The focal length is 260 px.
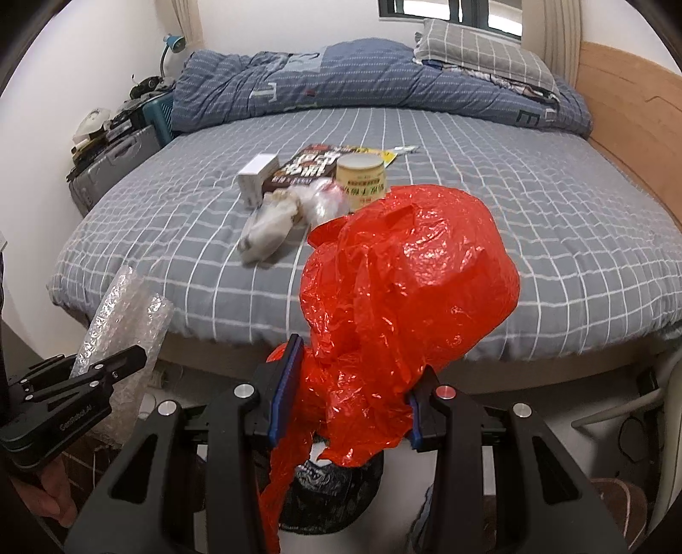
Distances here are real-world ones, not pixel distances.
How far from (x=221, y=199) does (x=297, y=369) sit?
417 mm

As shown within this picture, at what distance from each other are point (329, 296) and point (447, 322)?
5.0cm

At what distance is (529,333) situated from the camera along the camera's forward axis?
0.245 meters

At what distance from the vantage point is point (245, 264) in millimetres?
302

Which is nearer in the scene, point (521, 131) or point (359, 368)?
point (359, 368)

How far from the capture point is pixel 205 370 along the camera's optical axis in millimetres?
481

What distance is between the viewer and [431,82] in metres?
0.751

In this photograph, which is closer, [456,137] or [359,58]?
[456,137]

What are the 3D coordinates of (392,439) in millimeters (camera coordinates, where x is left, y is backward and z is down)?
(-18, -89, 64)

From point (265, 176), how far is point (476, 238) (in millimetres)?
362

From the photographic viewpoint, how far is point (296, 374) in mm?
92

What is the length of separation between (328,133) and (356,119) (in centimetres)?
18.1

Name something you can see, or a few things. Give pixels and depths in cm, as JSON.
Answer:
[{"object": "crumpled red plastic bag", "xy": [409, 290], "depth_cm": 7.8}]

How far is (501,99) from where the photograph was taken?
725mm

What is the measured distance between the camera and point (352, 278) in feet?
0.314

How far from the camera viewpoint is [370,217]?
0.099 metres

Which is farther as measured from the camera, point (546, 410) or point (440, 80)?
point (440, 80)

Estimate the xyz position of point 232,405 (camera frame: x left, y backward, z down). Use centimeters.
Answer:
(3.5, -6.7, 3.8)
